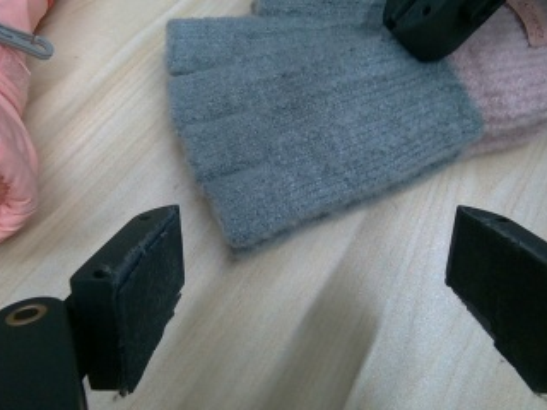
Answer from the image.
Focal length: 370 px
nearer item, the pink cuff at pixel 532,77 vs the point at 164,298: The point at 164,298
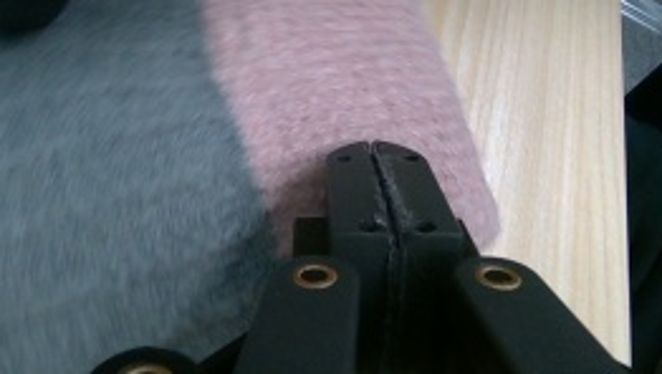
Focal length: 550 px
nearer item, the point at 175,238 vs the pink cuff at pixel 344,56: The point at 175,238
